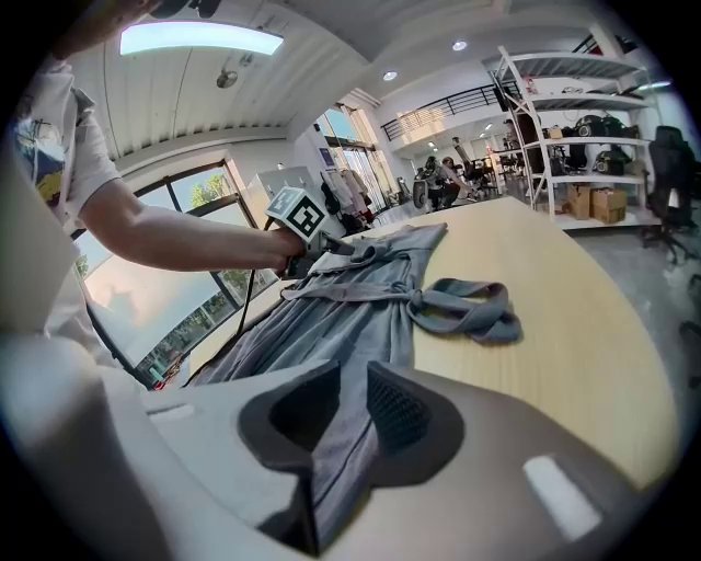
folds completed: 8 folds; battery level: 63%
Q1. Depth of the belt near (466,307) from the viewer (mm)? Reply in plain English.
A1. The camera is separated from the belt near (466,307) by 161 mm.

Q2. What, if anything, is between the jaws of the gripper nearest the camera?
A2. Part of the grey fabric garment is between the jaws.

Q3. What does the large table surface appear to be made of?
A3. Light-coloured wood

Q4. Quick one: depth of point (383,169) (mm)? Reply in plain English.
A4. Seen from the camera, point (383,169) lies at a depth of 5488 mm.

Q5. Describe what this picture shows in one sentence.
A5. A fisheye view shows a gripper close to the camera and a person's arm with a marker-covered device handling a grey garment on a pale table in a bright workshop-like room.

Q6. If I'm looking through this camera, how far away is point (241,204) (mm)? Reply in plain English.
A6. The range from the camera to point (241,204) is 2158 mm.

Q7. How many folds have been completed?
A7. 8 folds

